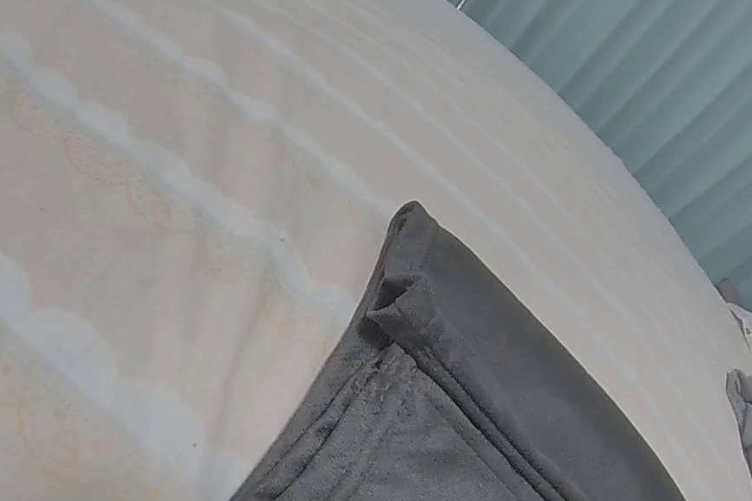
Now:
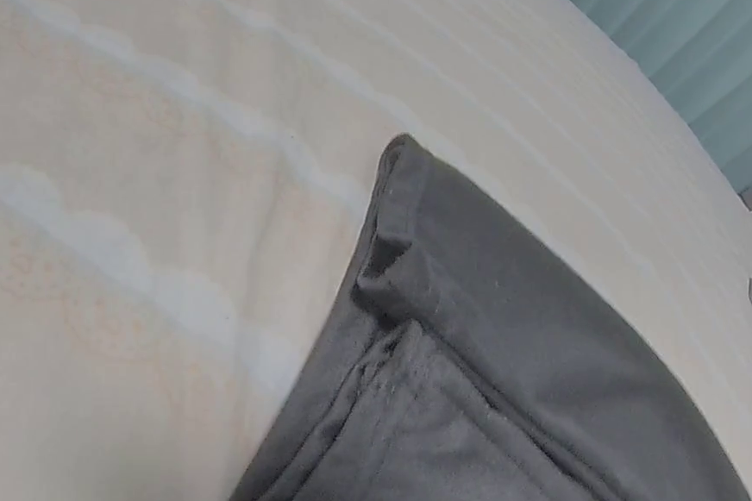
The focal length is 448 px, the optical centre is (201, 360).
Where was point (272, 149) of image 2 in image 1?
[259, 253]
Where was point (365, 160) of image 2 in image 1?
[355, 268]
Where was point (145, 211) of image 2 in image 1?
[118, 314]
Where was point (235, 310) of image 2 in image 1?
[204, 433]
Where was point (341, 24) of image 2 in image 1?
[341, 120]
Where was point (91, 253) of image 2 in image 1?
[55, 357]
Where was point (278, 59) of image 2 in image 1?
[275, 154]
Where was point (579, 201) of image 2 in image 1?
[566, 309]
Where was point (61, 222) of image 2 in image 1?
[27, 319]
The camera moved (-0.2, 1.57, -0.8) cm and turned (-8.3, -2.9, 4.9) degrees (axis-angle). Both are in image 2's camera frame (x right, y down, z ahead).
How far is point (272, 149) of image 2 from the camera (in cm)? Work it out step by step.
Match in image 1: (259, 253)
Lens distortion: too large to triangulate
Depth ≈ 15.2 cm
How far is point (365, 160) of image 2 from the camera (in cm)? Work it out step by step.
Match in image 1: (355, 268)
Lens distortion: too large to triangulate
Depth ≈ 16.6 cm
